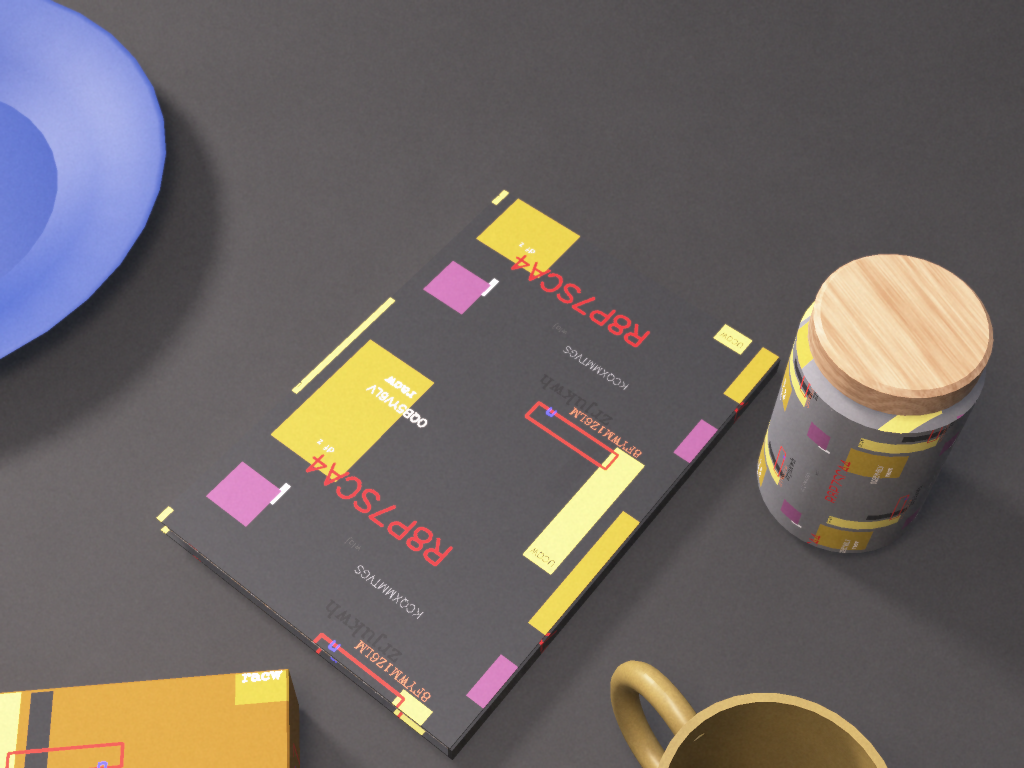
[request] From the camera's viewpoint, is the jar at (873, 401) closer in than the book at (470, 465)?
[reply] Yep
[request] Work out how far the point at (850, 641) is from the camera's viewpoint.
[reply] 0.559 m from the camera.
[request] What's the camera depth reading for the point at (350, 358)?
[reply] I'd estimate 0.616 m.
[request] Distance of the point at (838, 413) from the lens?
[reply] 0.503 m.
